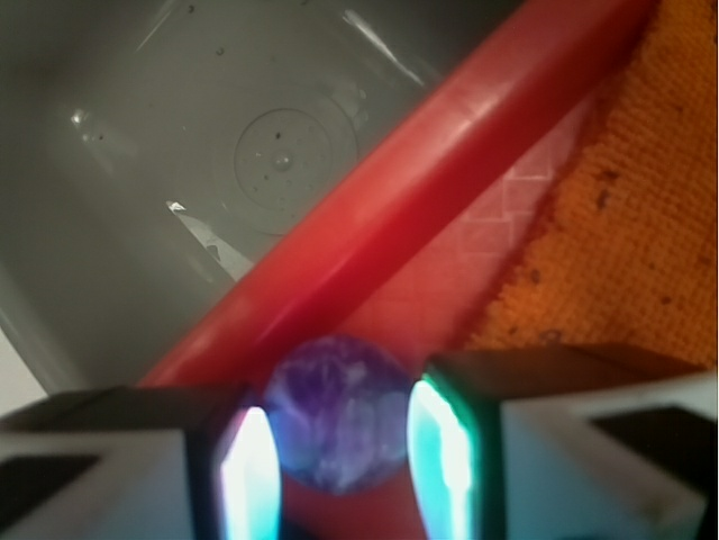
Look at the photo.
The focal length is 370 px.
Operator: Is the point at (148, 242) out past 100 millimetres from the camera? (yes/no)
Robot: Yes
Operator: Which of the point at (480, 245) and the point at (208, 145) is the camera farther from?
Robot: The point at (208, 145)
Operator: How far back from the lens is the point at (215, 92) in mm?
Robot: ~150 millimetres
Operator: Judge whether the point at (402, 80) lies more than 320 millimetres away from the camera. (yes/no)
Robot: No
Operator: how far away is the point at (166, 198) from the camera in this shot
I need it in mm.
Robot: ~152 millimetres
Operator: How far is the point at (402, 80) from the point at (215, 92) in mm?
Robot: ~77 millimetres
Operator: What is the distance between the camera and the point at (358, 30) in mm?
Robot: ~139 millimetres
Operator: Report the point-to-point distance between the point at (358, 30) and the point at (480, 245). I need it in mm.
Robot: ~115 millimetres
